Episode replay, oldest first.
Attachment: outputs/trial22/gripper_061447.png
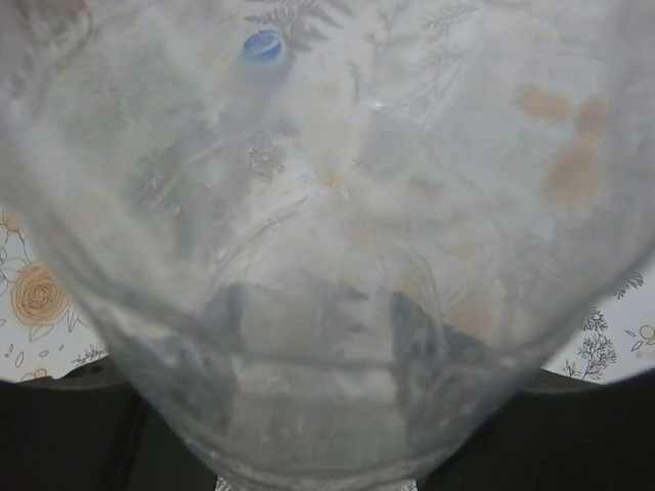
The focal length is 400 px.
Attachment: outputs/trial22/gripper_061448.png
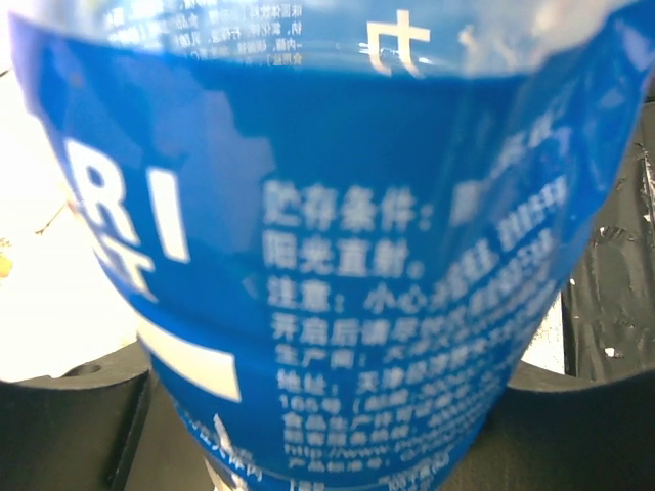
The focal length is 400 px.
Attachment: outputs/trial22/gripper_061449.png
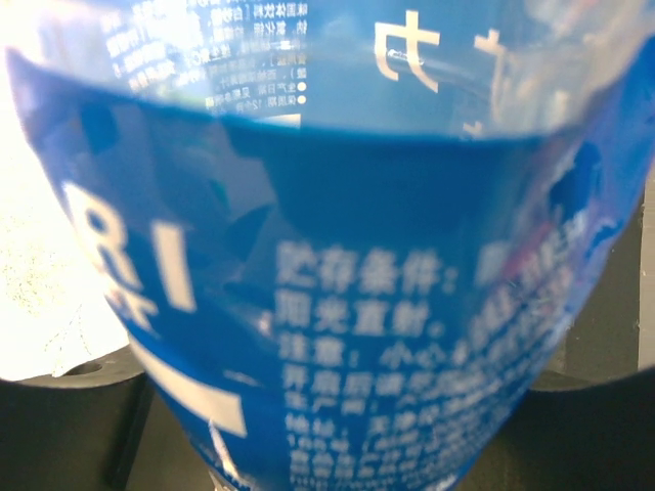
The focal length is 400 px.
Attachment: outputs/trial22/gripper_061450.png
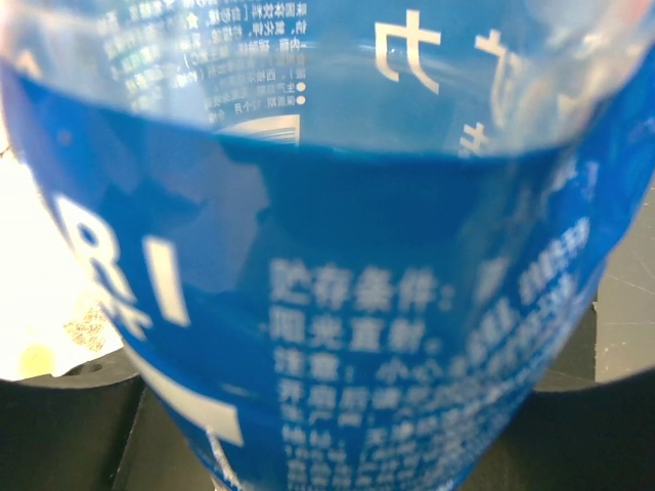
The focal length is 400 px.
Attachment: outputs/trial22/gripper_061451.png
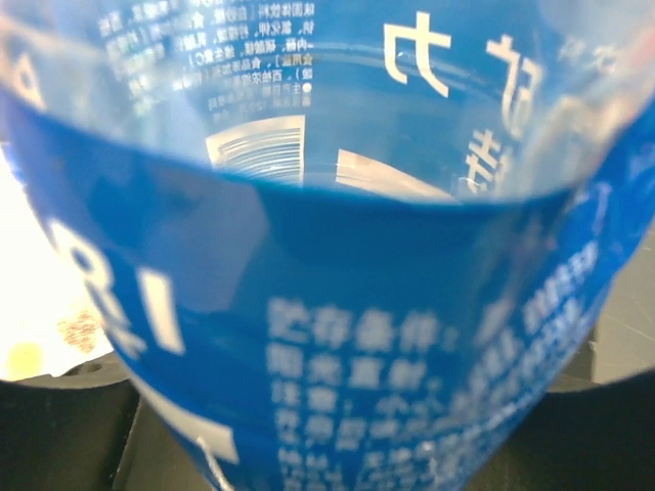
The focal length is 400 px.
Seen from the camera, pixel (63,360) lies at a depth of 309 millimetres.
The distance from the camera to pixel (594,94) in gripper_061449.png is 249 millimetres.
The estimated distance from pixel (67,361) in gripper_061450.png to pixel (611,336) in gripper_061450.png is 483 millimetres.
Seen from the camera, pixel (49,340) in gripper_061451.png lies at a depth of 311 millimetres.
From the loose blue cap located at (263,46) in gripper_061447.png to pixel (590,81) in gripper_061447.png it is 209 millimetres.
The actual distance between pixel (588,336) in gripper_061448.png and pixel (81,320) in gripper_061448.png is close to 386 millimetres.
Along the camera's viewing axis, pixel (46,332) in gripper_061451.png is 313 millimetres out.
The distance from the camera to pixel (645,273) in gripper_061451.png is 411 millimetres.
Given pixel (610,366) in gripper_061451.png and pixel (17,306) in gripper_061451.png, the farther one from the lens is pixel (610,366) in gripper_061451.png.
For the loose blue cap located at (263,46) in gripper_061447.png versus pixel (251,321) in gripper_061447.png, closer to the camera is pixel (251,321) in gripper_061447.png.
